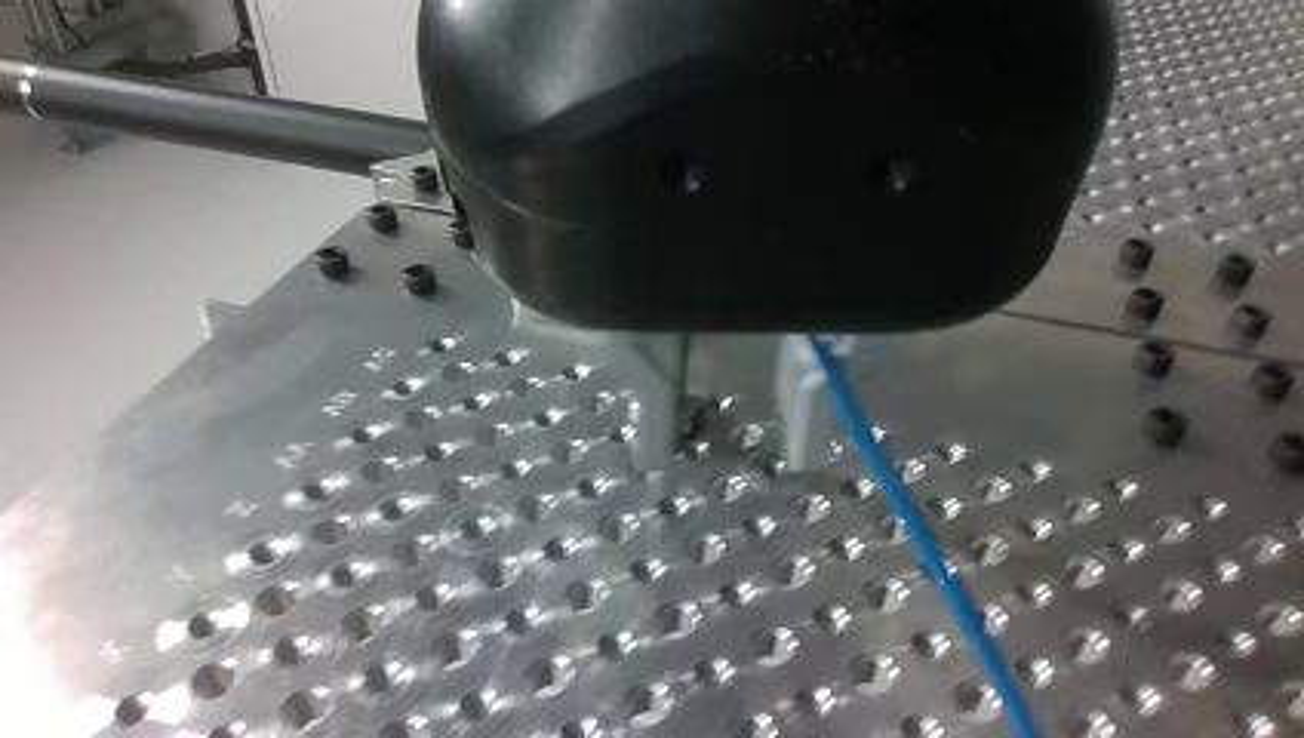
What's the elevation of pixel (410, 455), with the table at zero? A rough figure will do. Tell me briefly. It's 0 mm up.
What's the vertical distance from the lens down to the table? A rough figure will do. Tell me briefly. The camera is at 158 mm.
